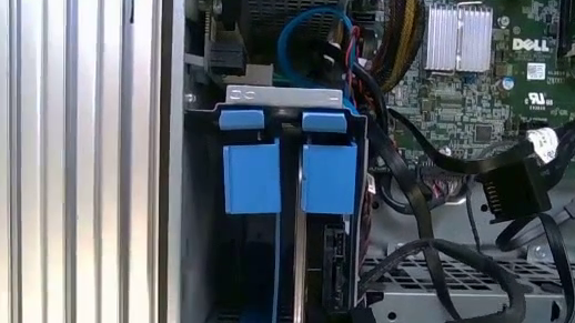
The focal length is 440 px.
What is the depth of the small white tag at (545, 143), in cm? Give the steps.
Physical size ≈ 1.5 cm
Opposite edges: (538, 129), (554, 158)
Size in the image = √((554 − 538)² + (158 − 129)²) = 33 px
Depth = focal length × physical size / size in the image = 440 × 1.5 / 33 = 20.0 cm
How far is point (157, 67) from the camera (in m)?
0.319
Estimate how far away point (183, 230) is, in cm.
16.1
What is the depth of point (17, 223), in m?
0.320
